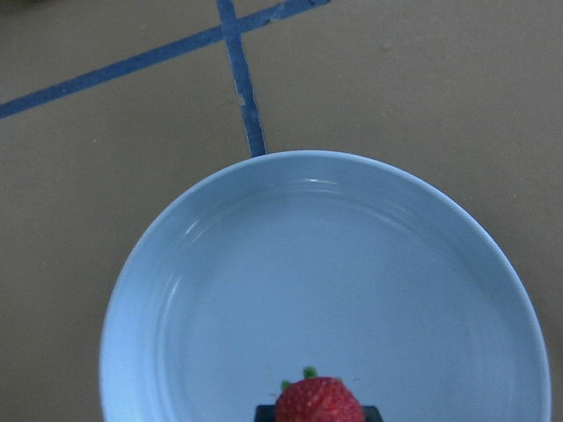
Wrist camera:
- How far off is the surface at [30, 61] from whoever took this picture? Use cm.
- 27.4 cm
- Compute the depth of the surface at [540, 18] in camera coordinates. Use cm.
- 20.2 cm
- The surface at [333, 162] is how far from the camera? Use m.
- 0.199 m
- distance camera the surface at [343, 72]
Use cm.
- 22.2 cm
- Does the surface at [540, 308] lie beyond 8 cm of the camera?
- Yes
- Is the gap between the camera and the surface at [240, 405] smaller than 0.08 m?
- No
